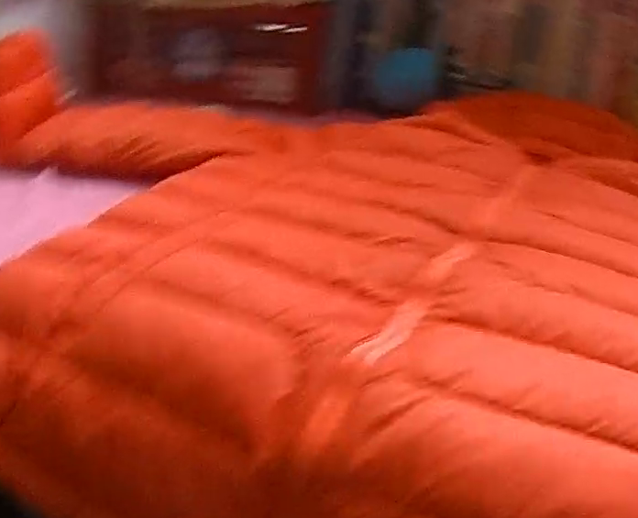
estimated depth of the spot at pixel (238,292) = 13.0 inches
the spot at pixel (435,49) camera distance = 31.2 inches
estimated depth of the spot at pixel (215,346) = 11.5 inches
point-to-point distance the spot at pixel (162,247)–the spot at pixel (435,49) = 21.0 inches
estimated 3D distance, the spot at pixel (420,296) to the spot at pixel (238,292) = 3.6 inches
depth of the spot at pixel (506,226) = 17.1 inches
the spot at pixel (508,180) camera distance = 20.9 inches
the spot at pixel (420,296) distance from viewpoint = 13.4 inches
